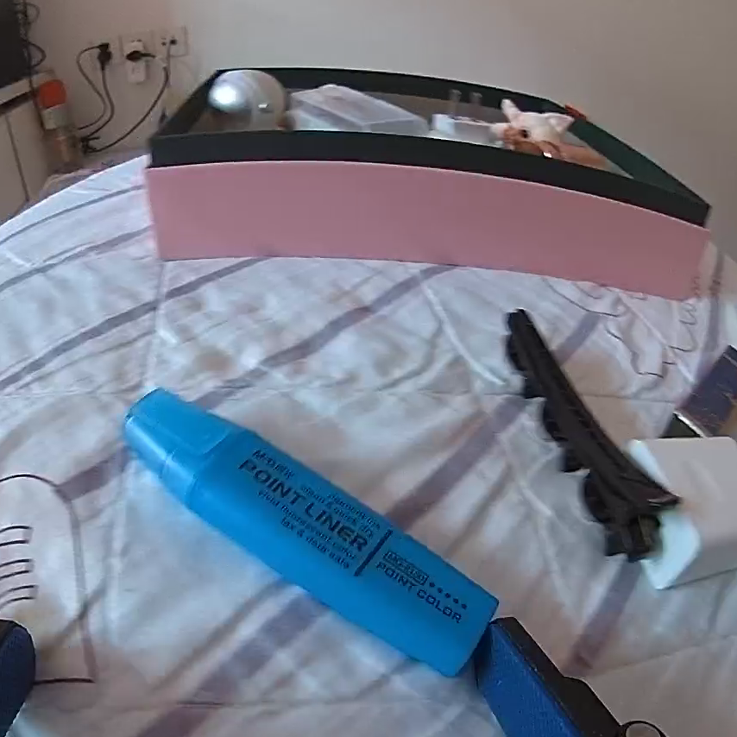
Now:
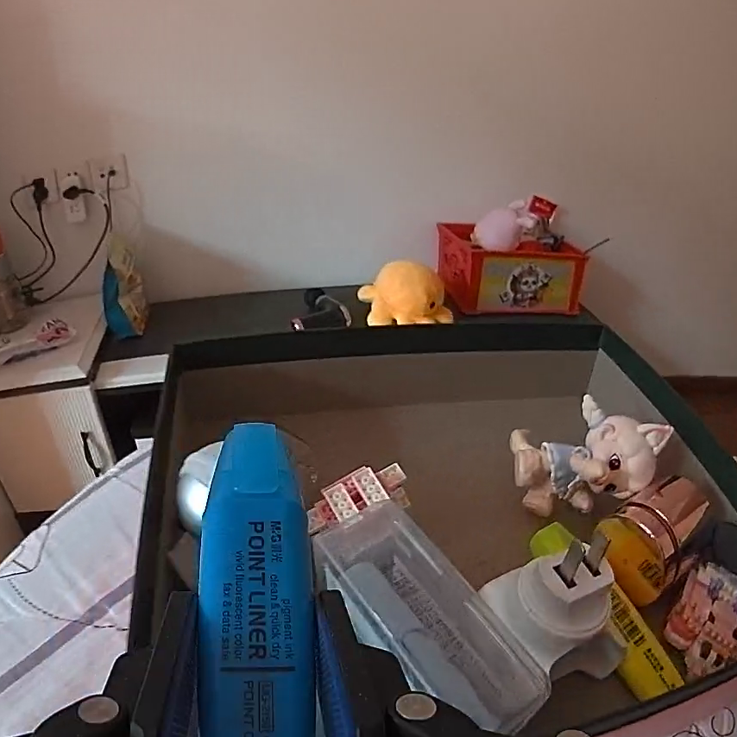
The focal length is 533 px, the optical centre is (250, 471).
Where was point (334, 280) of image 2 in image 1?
hidden
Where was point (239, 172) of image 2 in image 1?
[290, 49]
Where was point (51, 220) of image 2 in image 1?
[113, 79]
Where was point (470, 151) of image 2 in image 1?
[507, 56]
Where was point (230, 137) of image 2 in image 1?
[284, 19]
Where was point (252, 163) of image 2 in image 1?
[302, 43]
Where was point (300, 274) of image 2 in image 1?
hidden
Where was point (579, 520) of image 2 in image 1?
hidden
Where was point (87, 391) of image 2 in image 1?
hidden
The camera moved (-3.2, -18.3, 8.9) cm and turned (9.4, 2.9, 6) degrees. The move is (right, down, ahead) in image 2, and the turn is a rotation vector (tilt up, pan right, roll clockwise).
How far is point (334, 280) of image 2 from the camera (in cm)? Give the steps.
Match in image 1: hidden, so can't triangulate
Depth by eye ≈ 126.3 cm
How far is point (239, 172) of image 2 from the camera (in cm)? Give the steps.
Match in image 1: (290, 49)
Lens distortion: too large to triangulate
Depth by eye ≈ 108.1 cm
